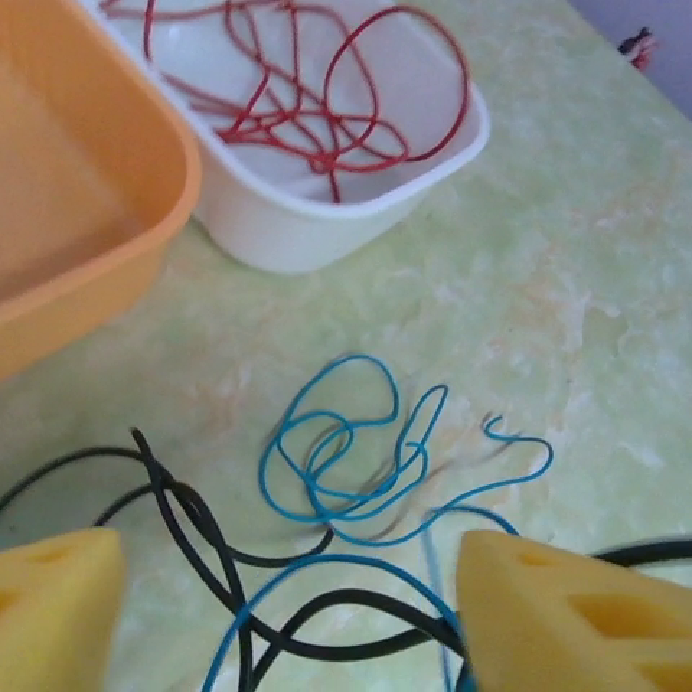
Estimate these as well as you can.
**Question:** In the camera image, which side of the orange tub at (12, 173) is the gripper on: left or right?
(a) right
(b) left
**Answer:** a

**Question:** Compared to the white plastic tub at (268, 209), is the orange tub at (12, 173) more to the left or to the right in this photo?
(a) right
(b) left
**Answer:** b

